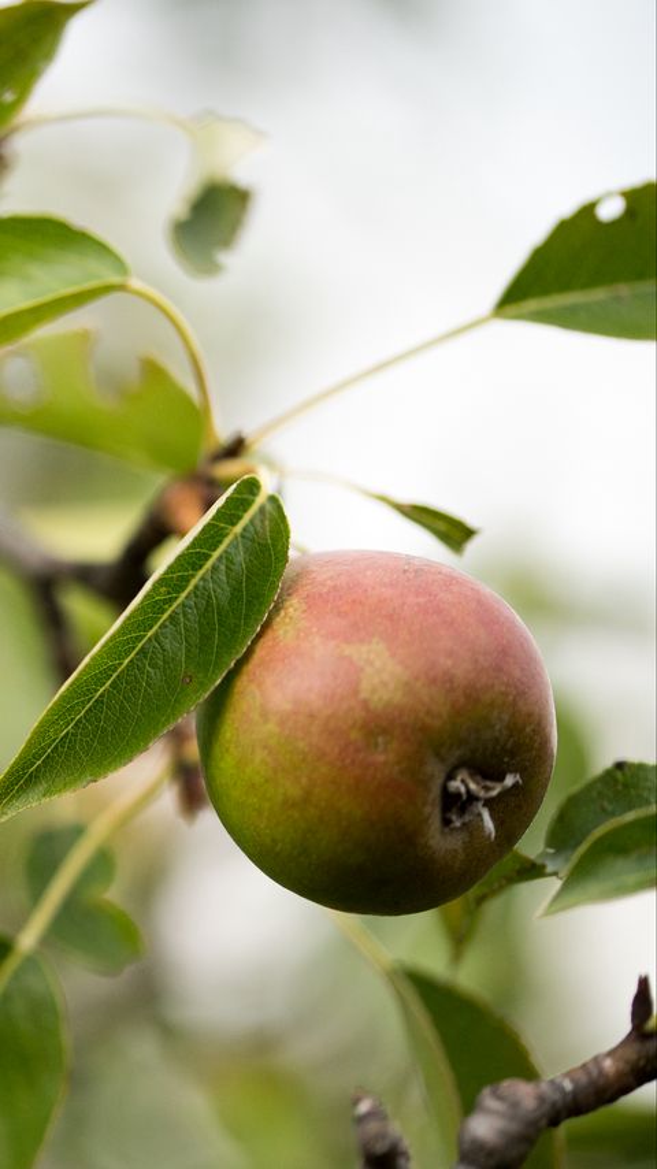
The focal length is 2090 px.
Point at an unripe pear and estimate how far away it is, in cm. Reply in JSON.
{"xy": [379, 733], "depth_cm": 28.2}
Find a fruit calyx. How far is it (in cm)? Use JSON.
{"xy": [472, 798], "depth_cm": 28.8}
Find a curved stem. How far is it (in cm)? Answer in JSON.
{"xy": [357, 379], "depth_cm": 36.6}
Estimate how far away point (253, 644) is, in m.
0.30
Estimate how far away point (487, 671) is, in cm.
28.7
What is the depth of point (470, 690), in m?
0.28
